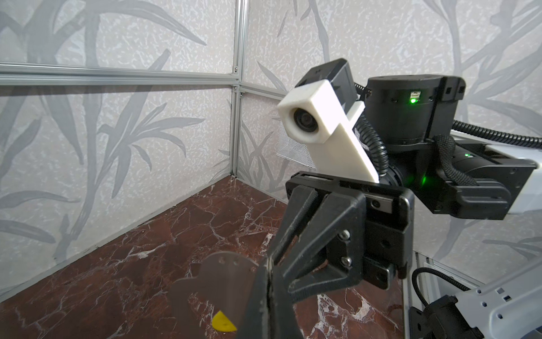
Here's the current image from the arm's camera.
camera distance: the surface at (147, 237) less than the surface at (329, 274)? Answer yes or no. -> No
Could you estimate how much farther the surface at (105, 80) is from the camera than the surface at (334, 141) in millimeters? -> Approx. 267 millimeters
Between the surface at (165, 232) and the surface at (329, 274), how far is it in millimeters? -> Approx. 554 millimeters
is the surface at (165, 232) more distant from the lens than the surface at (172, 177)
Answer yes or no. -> No
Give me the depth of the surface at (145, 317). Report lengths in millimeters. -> Approx. 381 millimeters
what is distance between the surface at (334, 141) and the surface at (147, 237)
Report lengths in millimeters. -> Approx. 596 millimeters
